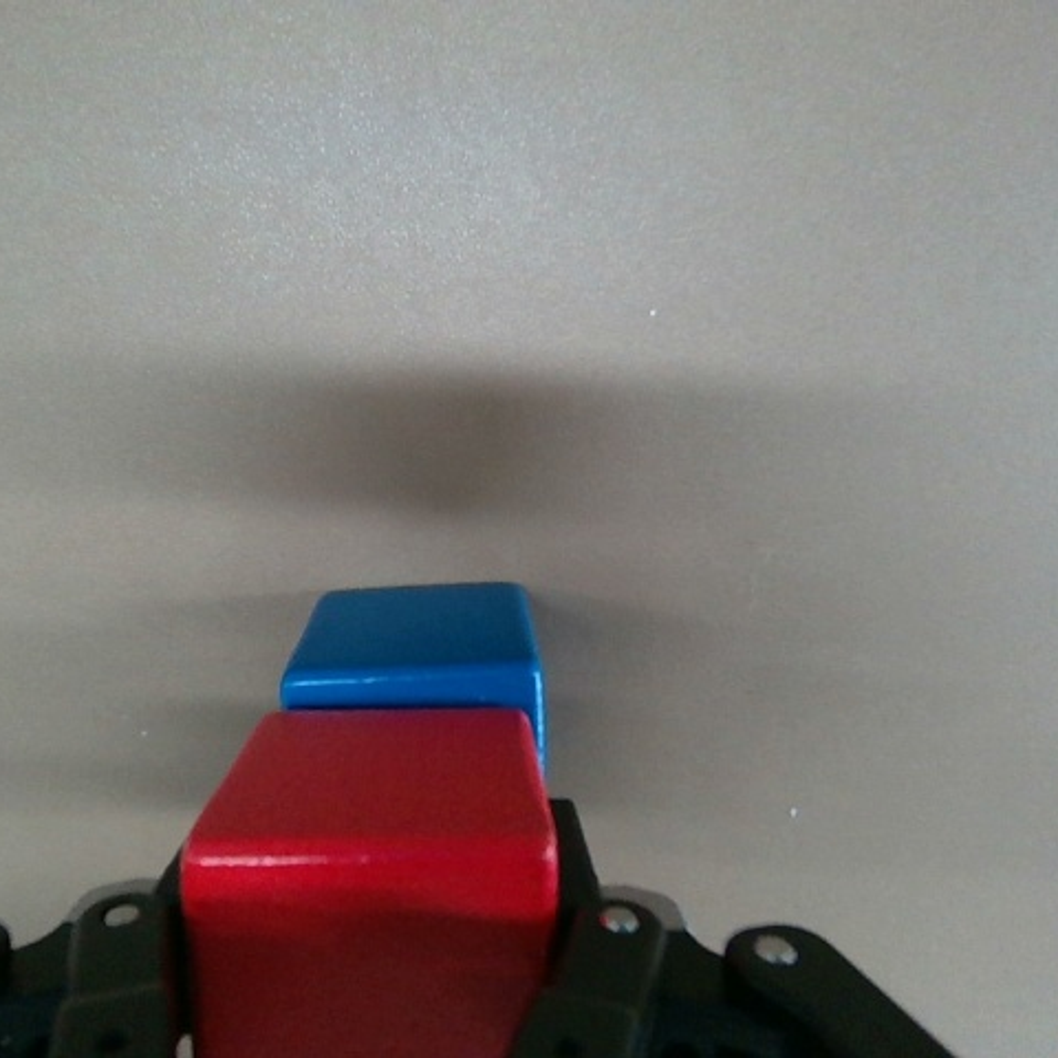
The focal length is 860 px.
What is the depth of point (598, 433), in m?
0.196
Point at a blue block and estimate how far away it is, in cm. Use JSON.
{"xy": [433, 644], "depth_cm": 17.3}
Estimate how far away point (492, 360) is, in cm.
19.2
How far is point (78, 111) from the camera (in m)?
0.178
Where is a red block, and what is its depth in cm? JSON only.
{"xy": [369, 869], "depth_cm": 11.8}
